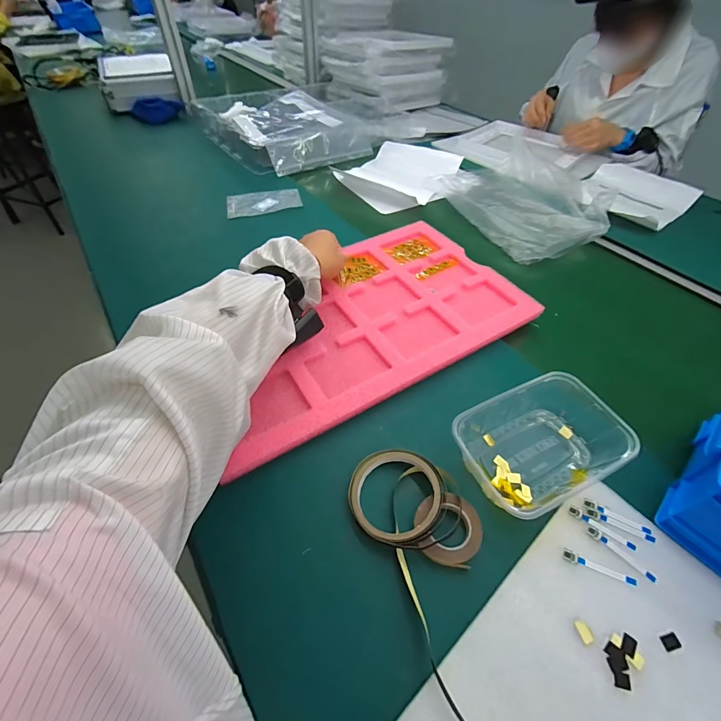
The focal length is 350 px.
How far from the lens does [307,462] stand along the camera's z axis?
37.9 centimetres

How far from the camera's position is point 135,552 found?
184 mm

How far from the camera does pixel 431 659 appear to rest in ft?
0.901

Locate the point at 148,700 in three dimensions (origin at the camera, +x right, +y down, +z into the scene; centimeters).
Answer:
(-10.7, 17.2, 17.8)

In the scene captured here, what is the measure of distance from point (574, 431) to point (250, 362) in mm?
371

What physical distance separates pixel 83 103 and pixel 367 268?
1.340 metres

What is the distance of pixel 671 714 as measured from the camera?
10.03 inches

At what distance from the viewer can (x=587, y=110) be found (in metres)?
1.058

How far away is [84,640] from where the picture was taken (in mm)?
164

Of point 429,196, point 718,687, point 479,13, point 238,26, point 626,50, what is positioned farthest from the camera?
point 238,26

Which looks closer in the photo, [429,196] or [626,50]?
[429,196]

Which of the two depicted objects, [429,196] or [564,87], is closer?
[429,196]

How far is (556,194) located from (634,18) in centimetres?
62.0

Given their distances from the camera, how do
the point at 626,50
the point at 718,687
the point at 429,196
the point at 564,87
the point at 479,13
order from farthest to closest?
the point at 479,13, the point at 564,87, the point at 626,50, the point at 429,196, the point at 718,687

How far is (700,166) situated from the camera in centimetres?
132.0

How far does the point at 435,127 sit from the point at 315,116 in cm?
36.8

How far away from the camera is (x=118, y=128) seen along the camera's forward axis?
43.03 inches

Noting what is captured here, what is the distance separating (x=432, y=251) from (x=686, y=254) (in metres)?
0.520

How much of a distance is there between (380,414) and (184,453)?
0.785 ft

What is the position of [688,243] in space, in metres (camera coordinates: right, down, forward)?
(0.672, -0.239, 0.722)

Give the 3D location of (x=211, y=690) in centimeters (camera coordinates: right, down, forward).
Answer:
(-8.7, 19.4, 20.7)

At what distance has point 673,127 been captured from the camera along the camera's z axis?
95.0 centimetres

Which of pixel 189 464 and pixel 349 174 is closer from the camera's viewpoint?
pixel 189 464
